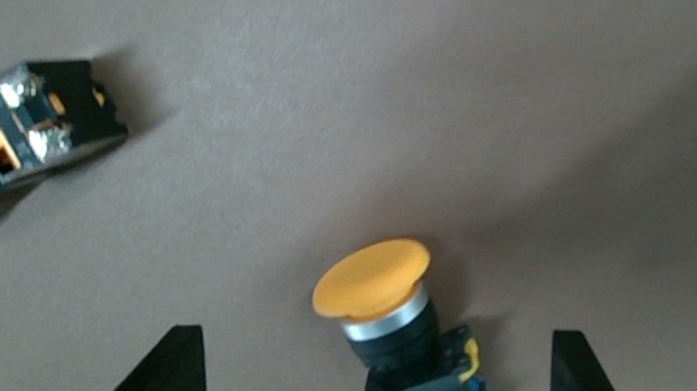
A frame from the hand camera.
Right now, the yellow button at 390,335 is 0.7 inches from the gripper tips.
